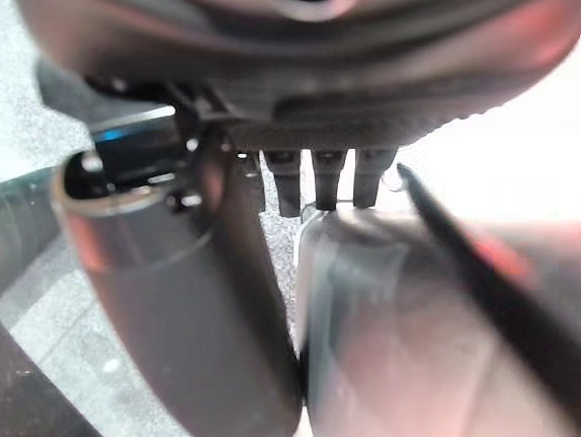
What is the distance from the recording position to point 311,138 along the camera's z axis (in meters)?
0.073

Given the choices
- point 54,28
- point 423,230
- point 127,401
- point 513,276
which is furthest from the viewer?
point 127,401

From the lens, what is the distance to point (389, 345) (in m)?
0.072

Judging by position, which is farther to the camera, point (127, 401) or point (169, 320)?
point (127, 401)

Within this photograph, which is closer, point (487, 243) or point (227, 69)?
point (227, 69)

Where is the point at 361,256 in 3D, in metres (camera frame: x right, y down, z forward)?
(0.021, 0.011, 0.089)

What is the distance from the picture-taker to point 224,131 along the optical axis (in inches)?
2.50

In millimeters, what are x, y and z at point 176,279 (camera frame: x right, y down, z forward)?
(-23, 12, 60)

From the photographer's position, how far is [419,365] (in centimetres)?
6.8

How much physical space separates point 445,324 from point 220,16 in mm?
72

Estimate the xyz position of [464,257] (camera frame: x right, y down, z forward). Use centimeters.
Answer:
(4.3, 0.9, 7.3)

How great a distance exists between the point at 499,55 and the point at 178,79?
0.051m

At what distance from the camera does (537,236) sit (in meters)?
0.074

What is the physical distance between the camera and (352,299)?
0.271 feet

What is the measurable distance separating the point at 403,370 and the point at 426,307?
0.016 m

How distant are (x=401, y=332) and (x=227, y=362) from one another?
1.73 inches

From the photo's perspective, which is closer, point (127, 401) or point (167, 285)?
point (167, 285)

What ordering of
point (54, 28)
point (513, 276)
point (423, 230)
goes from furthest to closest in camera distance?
1. point (423, 230)
2. point (513, 276)
3. point (54, 28)

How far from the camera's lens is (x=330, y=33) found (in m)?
0.046

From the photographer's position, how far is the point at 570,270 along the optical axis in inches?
2.50

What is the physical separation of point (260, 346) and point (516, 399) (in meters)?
0.056

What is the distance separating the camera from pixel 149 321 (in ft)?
0.211

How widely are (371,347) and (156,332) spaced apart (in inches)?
2.01
